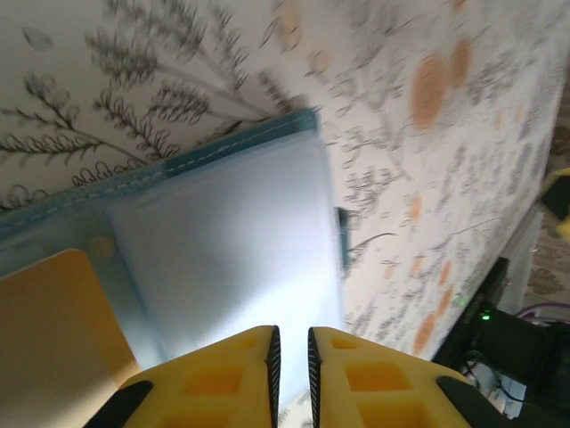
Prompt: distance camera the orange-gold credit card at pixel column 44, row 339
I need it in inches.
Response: 2.9 in

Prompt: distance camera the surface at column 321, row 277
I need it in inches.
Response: 5.2 in

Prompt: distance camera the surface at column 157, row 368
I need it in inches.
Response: 2.7 in

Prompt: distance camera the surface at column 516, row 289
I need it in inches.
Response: 22.0 in

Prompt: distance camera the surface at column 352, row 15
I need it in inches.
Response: 5.0 in

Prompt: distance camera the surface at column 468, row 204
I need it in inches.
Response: 11.2 in

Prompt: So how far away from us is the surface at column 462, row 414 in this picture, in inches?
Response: 2.1 in

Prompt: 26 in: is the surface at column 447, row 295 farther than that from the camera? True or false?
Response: False

